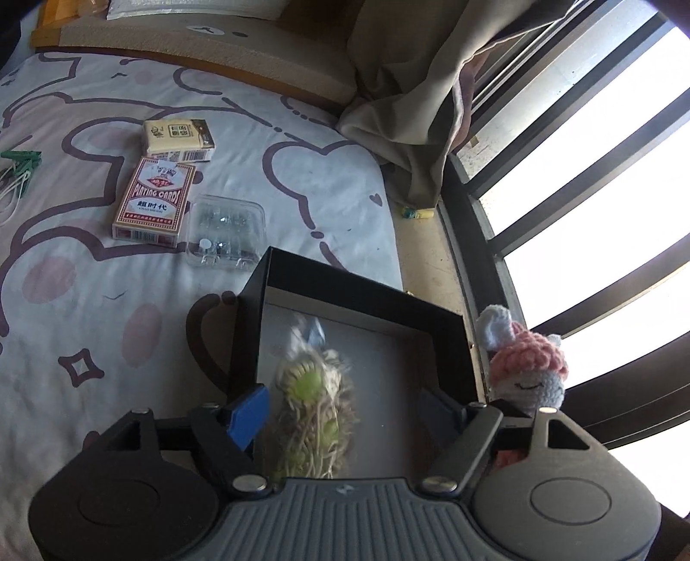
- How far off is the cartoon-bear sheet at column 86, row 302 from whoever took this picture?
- 180 millimeters
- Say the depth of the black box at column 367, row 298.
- 265 millimeters
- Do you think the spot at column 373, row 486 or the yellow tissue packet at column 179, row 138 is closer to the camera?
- the spot at column 373, row 486
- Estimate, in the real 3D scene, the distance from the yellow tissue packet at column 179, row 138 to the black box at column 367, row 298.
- 245 millimeters
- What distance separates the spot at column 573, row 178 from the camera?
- 302 millimeters
